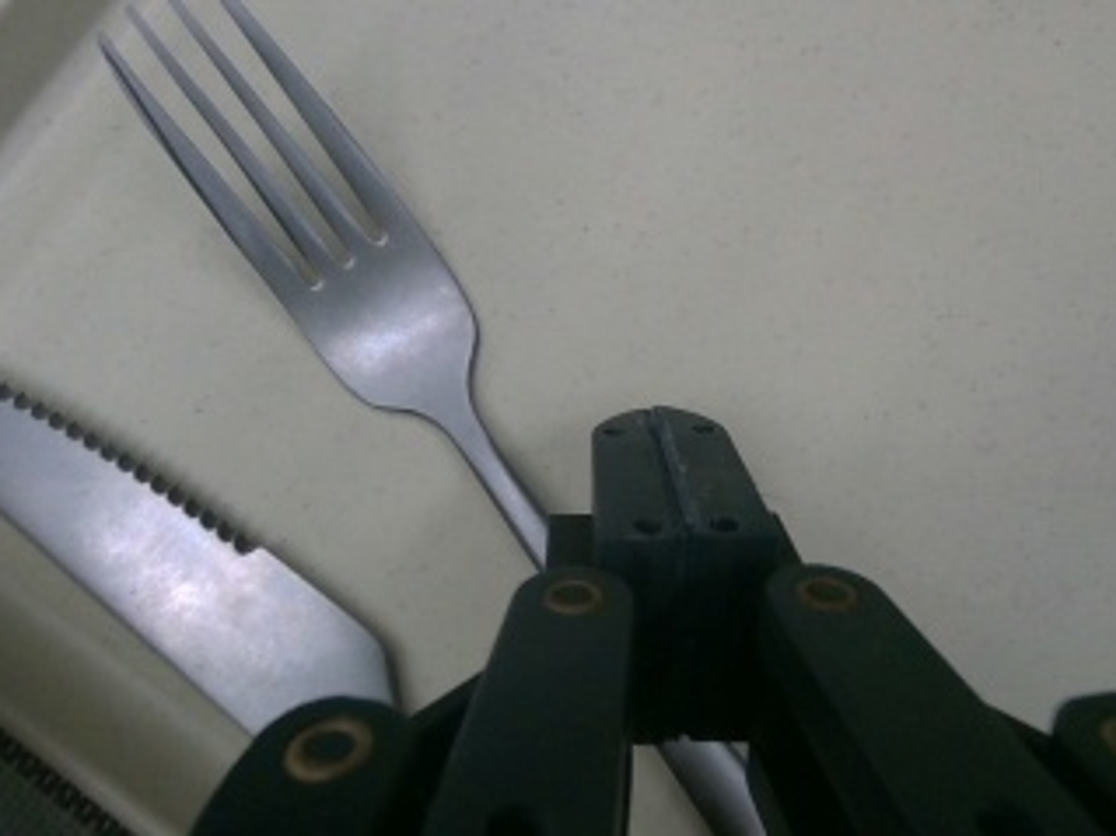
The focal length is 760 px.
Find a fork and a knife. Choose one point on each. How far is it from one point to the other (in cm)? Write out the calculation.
Fork: at (365, 288), depth ≈ 11.8 cm
Knife: at (264, 641), depth ≈ 11.1 cm
Gap across the image ≈ 5.5 cm
Depth gap = 11.8 - 11.1 = 0.7 cm
Total distance = sqrt(gap across the image^2 + depth gap^2) = sqrt(5.5^2 + 0.7^2) = 5.5 cm
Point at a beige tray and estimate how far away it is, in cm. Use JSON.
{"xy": [918, 236], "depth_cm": 11.9}
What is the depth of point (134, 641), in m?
0.114
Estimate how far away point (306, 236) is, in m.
0.119
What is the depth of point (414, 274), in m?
0.119
